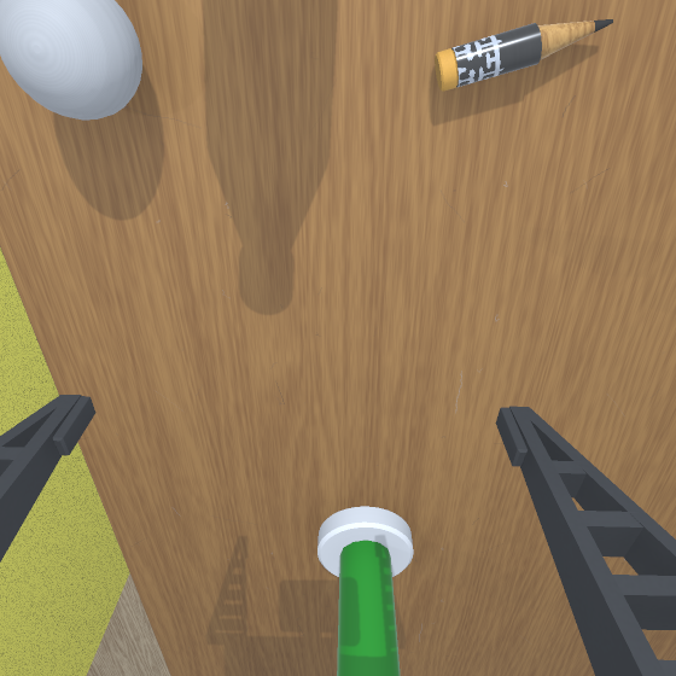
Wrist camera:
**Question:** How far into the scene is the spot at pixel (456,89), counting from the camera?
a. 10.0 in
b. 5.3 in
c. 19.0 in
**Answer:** a. 10.0 in

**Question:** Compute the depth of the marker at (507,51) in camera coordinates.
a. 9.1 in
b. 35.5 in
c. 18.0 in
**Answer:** a. 9.1 in

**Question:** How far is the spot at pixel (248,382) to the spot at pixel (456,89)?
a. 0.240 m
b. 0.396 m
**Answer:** a. 0.240 m

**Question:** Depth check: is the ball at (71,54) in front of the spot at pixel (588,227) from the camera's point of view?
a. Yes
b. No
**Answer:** a. Yes

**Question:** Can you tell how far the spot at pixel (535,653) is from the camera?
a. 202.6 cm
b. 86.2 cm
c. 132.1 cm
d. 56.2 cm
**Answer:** d. 56.2 cm

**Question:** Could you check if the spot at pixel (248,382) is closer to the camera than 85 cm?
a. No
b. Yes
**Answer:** b. Yes

